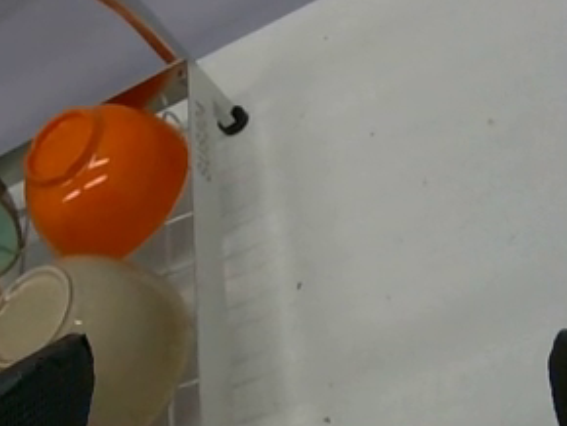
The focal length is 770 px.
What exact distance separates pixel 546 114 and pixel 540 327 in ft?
0.448

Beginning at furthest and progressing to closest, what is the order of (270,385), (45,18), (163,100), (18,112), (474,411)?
(18,112), (45,18), (163,100), (270,385), (474,411)

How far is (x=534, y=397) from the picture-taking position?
36.3 centimetres

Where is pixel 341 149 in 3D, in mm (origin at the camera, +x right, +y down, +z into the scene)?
(39, -42, 513)

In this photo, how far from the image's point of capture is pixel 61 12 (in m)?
0.613

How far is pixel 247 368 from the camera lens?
0.454 m

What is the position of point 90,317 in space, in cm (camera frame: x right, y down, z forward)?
(-9.7, 5.3, 39.2)

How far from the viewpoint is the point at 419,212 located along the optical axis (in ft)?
1.493

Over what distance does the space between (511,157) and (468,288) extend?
0.086m

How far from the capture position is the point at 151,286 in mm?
433

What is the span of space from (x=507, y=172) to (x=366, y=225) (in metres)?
0.089

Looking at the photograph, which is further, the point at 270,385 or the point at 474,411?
the point at 270,385

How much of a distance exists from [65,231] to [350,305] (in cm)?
18.2

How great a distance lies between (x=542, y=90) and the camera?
458 millimetres

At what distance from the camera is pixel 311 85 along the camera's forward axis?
0.560m

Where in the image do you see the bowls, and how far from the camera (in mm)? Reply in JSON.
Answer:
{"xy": [104, 176], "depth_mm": 471}

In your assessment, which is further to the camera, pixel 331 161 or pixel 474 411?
pixel 331 161

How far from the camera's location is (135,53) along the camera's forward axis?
65.0 centimetres
